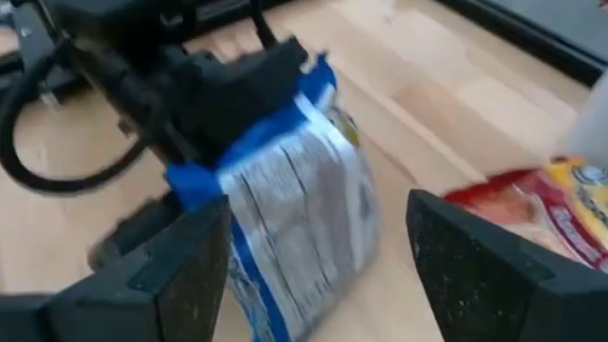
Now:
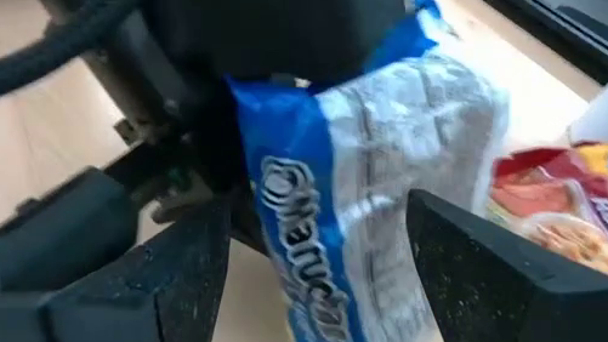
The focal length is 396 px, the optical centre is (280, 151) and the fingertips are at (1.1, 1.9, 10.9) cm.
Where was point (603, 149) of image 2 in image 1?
[566, 166]
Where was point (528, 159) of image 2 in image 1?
[502, 179]
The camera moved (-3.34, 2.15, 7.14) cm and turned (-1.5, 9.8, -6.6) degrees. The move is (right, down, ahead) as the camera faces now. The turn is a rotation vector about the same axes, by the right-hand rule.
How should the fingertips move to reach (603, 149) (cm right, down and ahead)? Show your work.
Match in image 1: (566, 166)
Lens distortion: small
Corrected for the turn = (566, 166) rotated by (1.5, -9.8, 6.6) degrees = (471, 181)
Shift in x = 471 - 603 = -132 px
Pixels from centre = 471 - 280 = 191 px
Depth = (focal length × move right - pixels from centre × move ahead) / shift = (396 × (-3.34) - 191 × 7.14) / (-132) = (-1322.64 - 1363.74) / (-132) = -2686.38 / (-132) = 20.4 cm
Right of the camera ≈ 16.9 cm
Down from the camera ≈ -0.1 cm
From the fingertips = (right, down, depth) - fingertips = (16.9, -0.1, 20.4) - (1.1, 1.9, 10.9) = (15.8, -2.0, 9.5) cm
Between the fingers? no
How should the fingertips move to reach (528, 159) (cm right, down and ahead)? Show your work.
Match in image 1: (502, 179)
Lens distortion: small
Corrected for the turn = (502, 179) rotated by (1.5, -9.8, 6.6) degrees = (416, 187)
Shift in x = 416 - 528 = -112 px
Pixels from centre = 416 - 280 = 136 px
Depth = (focal length × move right - pixels from centre × move ahead) / shift = (396 × (-3.34) - 136 × 7.14) / (-112) = (-1322.64 - 971.04) / (-112) = -2293.68 / (-112) = 20.5 cm
Right of the camera = (x - centre x) × depth / focal length = (528 - 280) × 20.5 / 396 = 12.8 cm
Down from the camera = (y - centre y) × depth / focal length = (159 - 151) × 20.5 / 396 = 0.4 cm
From the fingertips = (right, down, depth) - fingertips = (12.8, 0.4, 20.5) - (1.1, 1.9, 10.9) = (11.7, -1.5, 9.6) cm
Between the fingers? no
